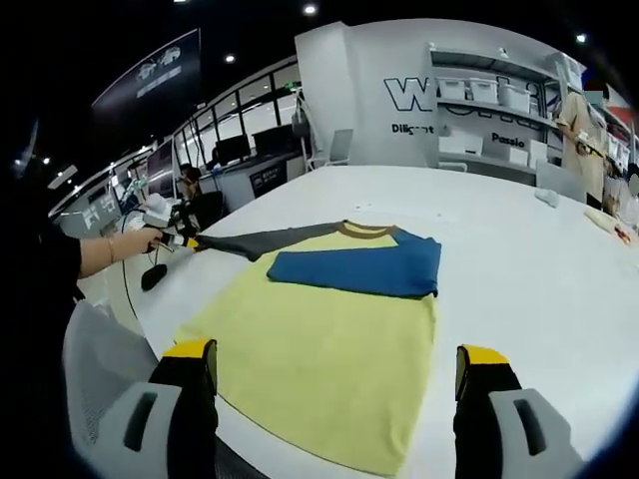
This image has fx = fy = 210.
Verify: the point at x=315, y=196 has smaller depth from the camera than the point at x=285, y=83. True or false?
True
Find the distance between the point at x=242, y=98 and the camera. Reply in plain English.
The depth of the point at x=242, y=98 is 3.20 meters.
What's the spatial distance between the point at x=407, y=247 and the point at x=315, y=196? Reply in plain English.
The segment joining the point at x=407, y=247 and the point at x=315, y=196 has a length of 0.45 meters.
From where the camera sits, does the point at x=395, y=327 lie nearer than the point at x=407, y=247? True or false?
True
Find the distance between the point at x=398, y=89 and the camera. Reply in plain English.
In camera coordinates, the point at x=398, y=89 has a depth of 1.91 meters.
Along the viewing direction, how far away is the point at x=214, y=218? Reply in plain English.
The picture puts the point at x=214, y=218 at a depth of 2.36 meters.
